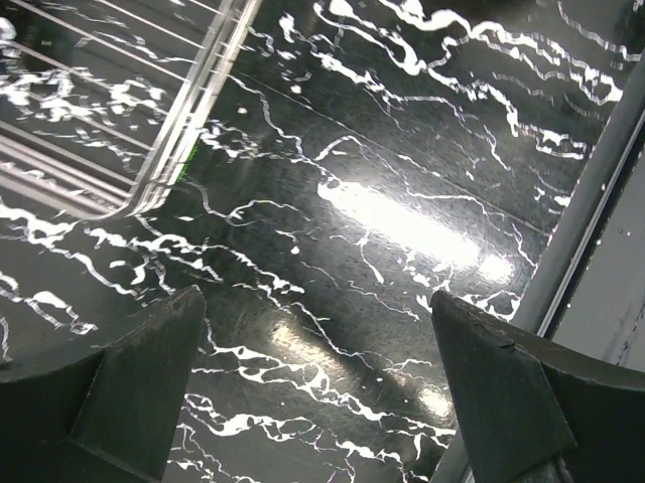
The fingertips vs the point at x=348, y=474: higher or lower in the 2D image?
higher
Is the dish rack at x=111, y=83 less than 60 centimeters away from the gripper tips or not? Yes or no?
yes
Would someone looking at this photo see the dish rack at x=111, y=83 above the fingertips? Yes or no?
yes
